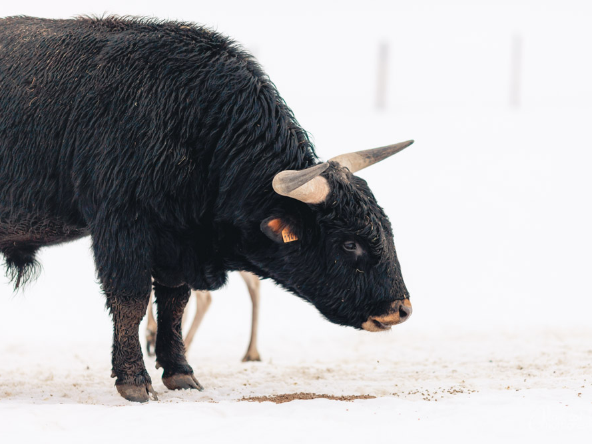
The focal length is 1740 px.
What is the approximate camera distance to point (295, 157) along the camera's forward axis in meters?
12.1

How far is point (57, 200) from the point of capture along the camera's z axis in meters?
12.1

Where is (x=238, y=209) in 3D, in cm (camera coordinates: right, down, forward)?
(-39, -9, 1182)

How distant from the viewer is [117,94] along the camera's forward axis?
11.9 m

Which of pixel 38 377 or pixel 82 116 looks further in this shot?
pixel 38 377

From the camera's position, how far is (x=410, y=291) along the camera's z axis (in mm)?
27003

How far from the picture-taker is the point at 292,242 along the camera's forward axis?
1176 cm

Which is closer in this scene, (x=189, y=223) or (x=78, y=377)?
(x=189, y=223)

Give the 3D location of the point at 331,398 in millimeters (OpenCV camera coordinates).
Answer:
(242, 1212, 11938)

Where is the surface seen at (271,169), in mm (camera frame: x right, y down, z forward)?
(-169, -360, 11906)

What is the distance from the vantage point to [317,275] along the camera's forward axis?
39.1 feet

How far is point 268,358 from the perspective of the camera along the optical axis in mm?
18890

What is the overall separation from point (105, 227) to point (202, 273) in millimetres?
993

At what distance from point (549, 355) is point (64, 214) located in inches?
236

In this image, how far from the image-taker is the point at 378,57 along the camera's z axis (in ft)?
151

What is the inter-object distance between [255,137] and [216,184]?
1.40 feet

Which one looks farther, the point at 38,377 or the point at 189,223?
the point at 38,377

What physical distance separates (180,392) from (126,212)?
6.84 feet

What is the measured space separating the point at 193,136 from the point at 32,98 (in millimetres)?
1184

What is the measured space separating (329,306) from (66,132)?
217 centimetres

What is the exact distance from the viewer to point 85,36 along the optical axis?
41.3ft
